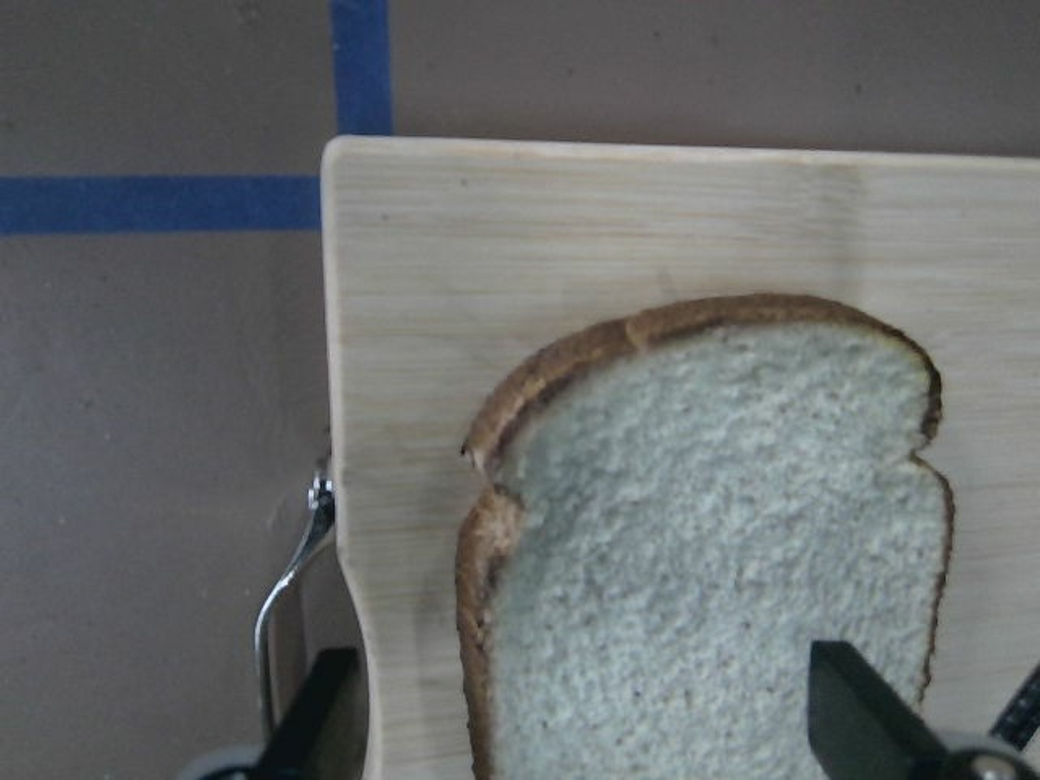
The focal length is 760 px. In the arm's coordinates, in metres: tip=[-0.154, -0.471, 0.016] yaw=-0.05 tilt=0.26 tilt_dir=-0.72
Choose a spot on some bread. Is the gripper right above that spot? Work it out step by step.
Bread: pixel (712, 499)
Spot straight below the gripper: (578, 662)
Gap right in the picture ≈ 0.025 m
Gap up in the picture ≈ 0.038 m
Picture right, in the arm's axes = (cos(yaw), sin(yaw)) = (cos(-0.05), sin(-0.05)) = (0.999, -0.050)
Picture up, in the arm's axes = (-sin(yaw), cos(yaw)) = (0.050, 0.999)
Move = gap right × picture right + gap up × picture up = 0.025 × (0.999, -0.050) + 0.038 × (0.050, 0.999) = (0.027, 0.037) m
New position = tip + move = (-0.154, -0.471) + (0.027, 0.037) = (-0.127, -0.434) m
Distance to move = √(0.027² + 0.037²) = 0.046 m
Lined up (within 0.02 m)? 0.046 ≥ 0.02, so no
